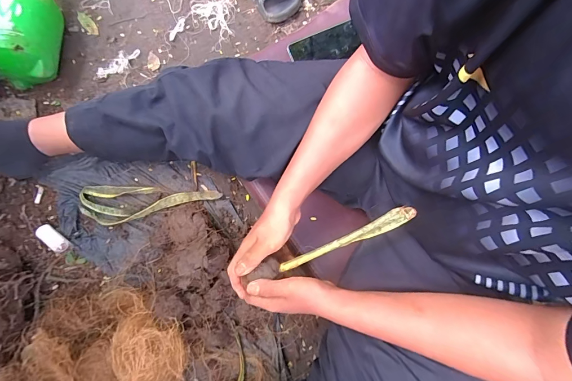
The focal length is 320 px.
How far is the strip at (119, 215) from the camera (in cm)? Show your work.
Endpoints: (78, 196), (222, 196)
Physical span ≈ 27.8 cm
Span in pixels = 222 - 78 = 144 px
Distance from the camera = focal length × physical span / span in pixels = 320 × 27.8 / 144 = 61.8 cm
